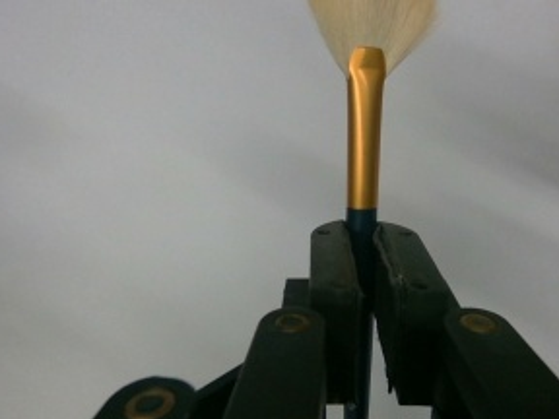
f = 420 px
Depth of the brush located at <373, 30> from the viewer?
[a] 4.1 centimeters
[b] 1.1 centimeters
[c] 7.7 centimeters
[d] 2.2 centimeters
c
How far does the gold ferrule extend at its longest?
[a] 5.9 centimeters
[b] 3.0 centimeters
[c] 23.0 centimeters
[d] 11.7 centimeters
b
